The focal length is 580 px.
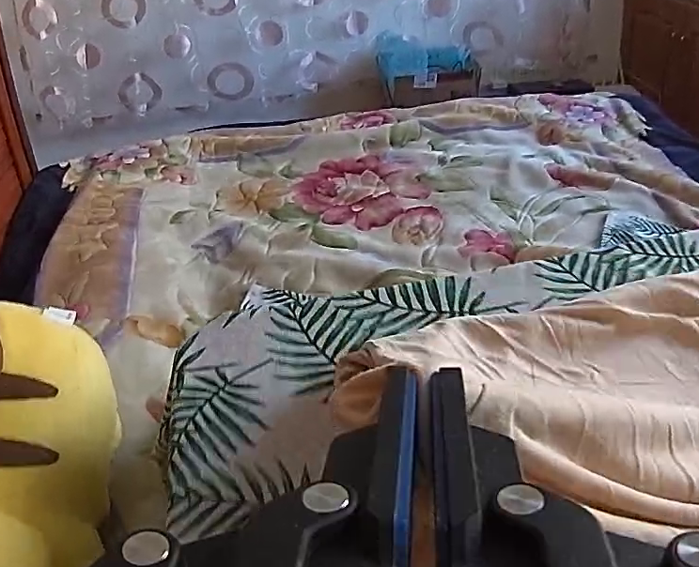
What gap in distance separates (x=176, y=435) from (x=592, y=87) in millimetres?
2141

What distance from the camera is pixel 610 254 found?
445 mm

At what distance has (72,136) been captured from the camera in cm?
192.6

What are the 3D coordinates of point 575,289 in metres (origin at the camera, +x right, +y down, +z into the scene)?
(0.170, 0.006, 0.416)

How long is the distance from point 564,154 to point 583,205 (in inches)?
8.66

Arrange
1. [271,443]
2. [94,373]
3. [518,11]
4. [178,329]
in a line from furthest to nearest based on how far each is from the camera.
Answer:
[518,11]
[178,329]
[94,373]
[271,443]

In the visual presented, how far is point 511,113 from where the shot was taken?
4.381 ft

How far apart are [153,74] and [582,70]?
164.6 centimetres

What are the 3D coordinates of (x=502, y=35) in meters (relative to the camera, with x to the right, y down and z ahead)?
(0.551, -0.922, 1.963)

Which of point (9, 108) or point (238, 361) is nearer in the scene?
point (238, 361)

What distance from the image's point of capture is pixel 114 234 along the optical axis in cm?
95.2

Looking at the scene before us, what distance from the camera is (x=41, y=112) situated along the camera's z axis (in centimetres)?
185.0

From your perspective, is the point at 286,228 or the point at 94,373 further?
the point at 286,228

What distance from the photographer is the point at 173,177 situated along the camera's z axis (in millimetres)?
1166

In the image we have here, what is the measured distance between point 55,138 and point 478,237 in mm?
1693

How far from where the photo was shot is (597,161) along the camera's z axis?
113.9 centimetres

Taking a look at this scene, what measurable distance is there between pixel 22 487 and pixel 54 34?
1.83 m

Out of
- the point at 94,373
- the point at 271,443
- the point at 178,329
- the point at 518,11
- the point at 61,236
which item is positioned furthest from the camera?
the point at 518,11

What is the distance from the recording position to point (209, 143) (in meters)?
1.30

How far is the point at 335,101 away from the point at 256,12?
44.1 cm

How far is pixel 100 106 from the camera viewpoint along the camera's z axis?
1887 millimetres

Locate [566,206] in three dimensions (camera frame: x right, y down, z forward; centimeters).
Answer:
(39.7, -13.9, 100.7)

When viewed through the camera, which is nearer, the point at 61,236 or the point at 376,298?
the point at 376,298
